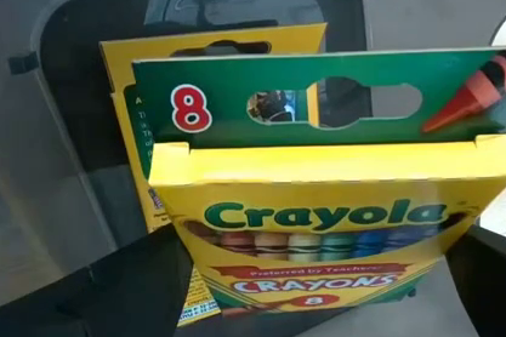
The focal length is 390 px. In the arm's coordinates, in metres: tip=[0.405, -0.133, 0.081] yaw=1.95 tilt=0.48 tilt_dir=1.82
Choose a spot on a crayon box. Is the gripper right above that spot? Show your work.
Crayon box: at (320, 212)
Where the gripper would land: (321, 234)
Offset right in the image ~ -0.012 m
Offset up in the image ~ 0.020 m
Image right, in the arm's axes = (cos(yaw), sin(yaw)) = (cos(1.95), sin(1.95)) = (-0.370, 0.929)
Image up, in the arm's axes = (-sin(yaw), cos(yaw)) = (-0.929, -0.370)
Move = offset right * image right + offset up * image up = -0.012 * (-0.370, 0.929) + 0.020 * (-0.929, -0.370) = (-0.014, -0.019) m
Goal = tip + move = (0.405, -0.133) + (-0.014, -0.019) = (0.391, -0.152) m
Length of the move = sqrt((-0.014)**2 + (-0.019)**2) = 0.024 m
Lined up (within 0.02 m)? 0.024 >= 0.02, so no
